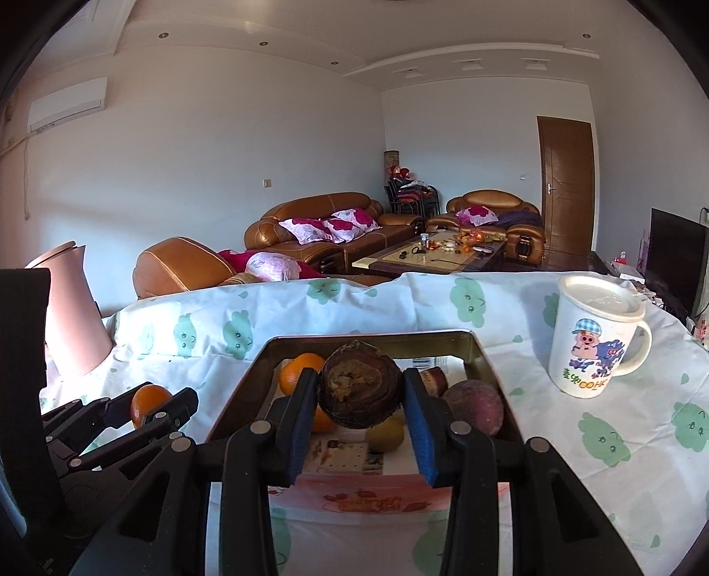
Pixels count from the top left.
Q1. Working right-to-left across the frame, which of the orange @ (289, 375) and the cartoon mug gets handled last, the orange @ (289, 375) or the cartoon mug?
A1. The orange

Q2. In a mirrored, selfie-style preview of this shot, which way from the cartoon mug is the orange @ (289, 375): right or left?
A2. Right

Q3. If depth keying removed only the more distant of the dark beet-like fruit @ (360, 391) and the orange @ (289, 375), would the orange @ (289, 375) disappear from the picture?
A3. Yes

